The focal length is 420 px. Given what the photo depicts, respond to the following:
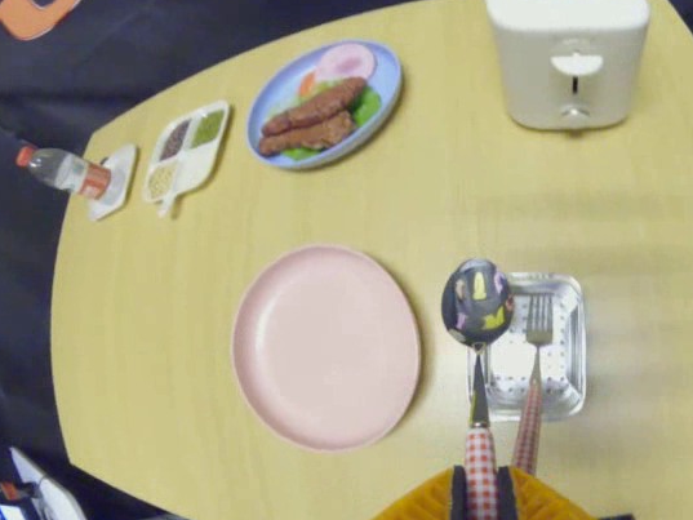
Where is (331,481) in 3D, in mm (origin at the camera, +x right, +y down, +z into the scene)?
(-33, 235, 344)

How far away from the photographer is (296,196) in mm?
460

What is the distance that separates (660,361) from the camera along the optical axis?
0.823 ft

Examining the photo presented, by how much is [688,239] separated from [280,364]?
404 millimetres

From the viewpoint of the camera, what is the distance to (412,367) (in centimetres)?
33.0

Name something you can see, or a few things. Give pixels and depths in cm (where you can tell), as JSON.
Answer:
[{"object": "holder", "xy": [564, 341]}, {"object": "table", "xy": [667, 204], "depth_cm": 28.5}, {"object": "fork", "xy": [532, 386]}, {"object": "spoon", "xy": [478, 336], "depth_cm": 17.0}, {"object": "toaster", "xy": [567, 38], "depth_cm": 22.0}, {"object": "plate", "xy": [325, 347], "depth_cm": 38.1}]

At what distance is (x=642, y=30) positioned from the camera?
0.630 ft

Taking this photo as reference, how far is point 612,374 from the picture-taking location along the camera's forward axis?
0.874 ft

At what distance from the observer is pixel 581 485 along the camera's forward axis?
24.3 cm

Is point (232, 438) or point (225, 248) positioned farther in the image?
point (225, 248)

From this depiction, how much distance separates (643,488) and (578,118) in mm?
373

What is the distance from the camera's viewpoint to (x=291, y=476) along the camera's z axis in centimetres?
36.6

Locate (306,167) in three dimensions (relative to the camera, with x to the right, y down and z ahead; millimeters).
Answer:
(-49, -113, 442)

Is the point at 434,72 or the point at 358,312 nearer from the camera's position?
the point at 358,312

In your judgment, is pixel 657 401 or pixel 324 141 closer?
pixel 657 401

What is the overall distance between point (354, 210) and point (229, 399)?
0.266 m

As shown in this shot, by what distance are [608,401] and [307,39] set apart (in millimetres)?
658

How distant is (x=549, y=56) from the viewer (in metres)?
0.244
